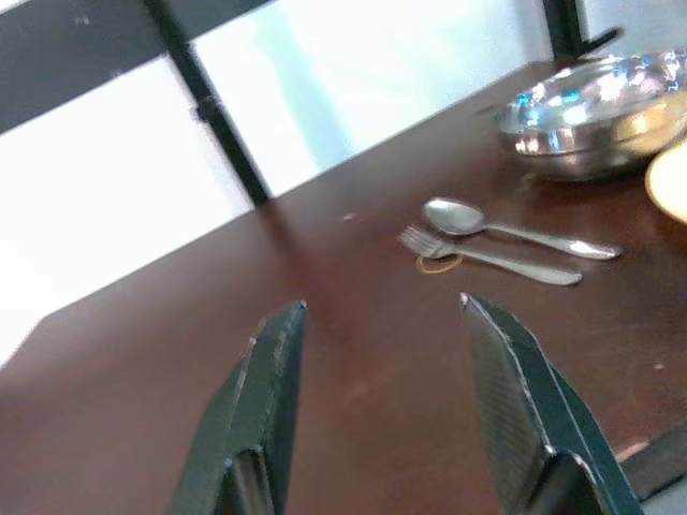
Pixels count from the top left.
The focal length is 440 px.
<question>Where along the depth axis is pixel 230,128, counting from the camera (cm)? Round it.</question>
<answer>The depth is 72 centimeters.</answer>
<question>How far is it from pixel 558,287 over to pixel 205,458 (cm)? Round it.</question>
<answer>29 centimeters</answer>
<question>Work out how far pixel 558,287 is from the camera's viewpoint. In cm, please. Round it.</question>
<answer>I'd estimate 30 centimeters.</answer>
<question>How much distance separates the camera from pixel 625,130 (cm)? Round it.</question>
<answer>Around 32 centimeters.</answer>
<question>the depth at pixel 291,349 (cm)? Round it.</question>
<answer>9 centimeters, roughly.</answer>
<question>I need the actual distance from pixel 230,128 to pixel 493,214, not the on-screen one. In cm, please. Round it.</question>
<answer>48 centimeters or so.</answer>
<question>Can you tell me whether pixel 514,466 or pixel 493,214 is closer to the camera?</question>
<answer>It's pixel 514,466.</answer>
